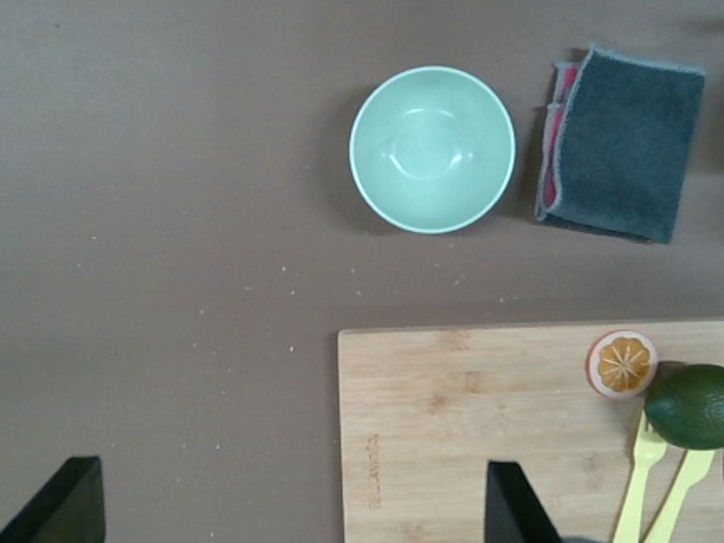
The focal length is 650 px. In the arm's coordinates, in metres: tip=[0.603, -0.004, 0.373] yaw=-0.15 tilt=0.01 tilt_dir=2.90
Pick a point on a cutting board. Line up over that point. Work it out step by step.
Cutting board: pixel (442, 400)
Spot straight below the gripper: (329, 260)
Gap right in the picture ≈ 0.092 m
Gap up in the picture ≈ -0.116 m
Picture right, in the arm's axes = (cos(yaw), sin(yaw)) = (cos(-0.15), sin(-0.15)) = (0.989, -0.149)
Picture up, in the arm's axes = (-sin(yaw), cos(yaw)) = (0.149, 0.989)
Move = gap right × picture right + gap up × picture up = 0.092 × (0.989, -0.149) + (-0.116) × (0.149, 0.989) = (0.074, -0.128) m
Target = tip + move = (0.603, -0.004) + (0.074, -0.128) = (0.677, -0.132) m
Length of the move = √(0.074² + (-0.128)²) = 0.148 m
Lined up already (within 0.02 m)? 0.148 ≥ 0.02, so no
